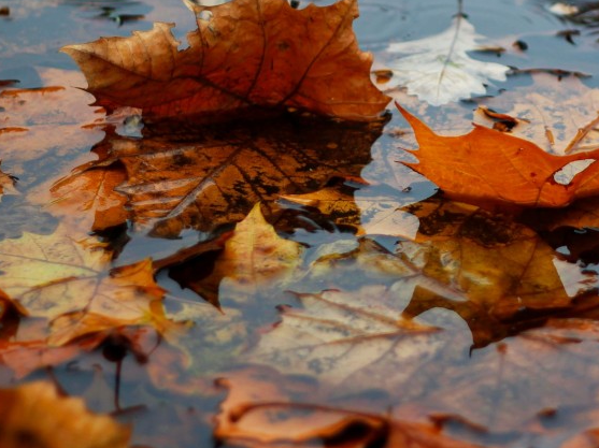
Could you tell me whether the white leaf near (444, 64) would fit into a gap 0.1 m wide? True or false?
True
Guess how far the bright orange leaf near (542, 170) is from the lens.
Approximately 0.508 m
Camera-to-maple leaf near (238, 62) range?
Approximately 0.563 m
